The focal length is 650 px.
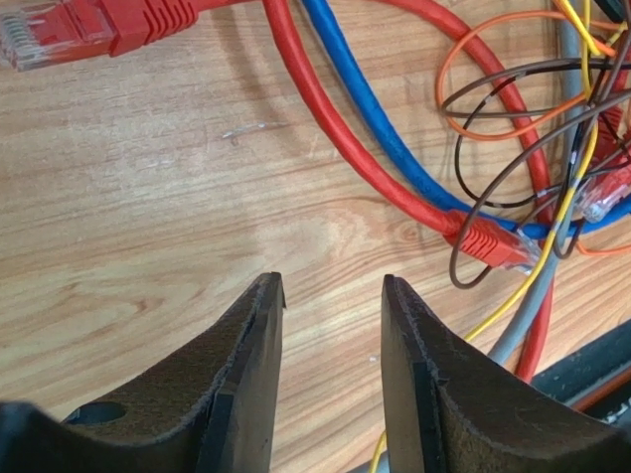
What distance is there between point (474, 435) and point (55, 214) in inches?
4.80

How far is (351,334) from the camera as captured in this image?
201 millimetres

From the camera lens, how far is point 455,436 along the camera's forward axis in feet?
0.203

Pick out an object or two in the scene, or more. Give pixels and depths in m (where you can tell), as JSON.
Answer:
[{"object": "blue cable", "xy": [347, 74]}, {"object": "red plug", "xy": [70, 21], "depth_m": 0.132}]

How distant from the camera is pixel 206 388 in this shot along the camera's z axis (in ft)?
0.275

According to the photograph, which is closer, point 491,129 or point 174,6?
point 174,6

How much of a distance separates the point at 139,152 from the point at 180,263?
0.099 ft

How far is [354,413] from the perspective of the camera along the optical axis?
0.678 feet

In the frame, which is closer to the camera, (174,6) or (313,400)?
(174,6)

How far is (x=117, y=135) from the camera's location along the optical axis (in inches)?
6.04

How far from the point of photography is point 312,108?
6.47 inches

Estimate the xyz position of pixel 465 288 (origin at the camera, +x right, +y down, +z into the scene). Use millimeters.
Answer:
(50, 17, 216)

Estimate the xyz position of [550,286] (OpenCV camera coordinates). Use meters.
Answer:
(0.090, 0.019, 0.244)

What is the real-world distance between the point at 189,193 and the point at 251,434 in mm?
87

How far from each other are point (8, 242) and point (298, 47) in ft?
0.266

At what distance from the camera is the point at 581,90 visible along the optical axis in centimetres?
23.4

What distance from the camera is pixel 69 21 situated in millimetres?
132

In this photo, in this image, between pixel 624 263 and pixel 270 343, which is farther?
pixel 624 263
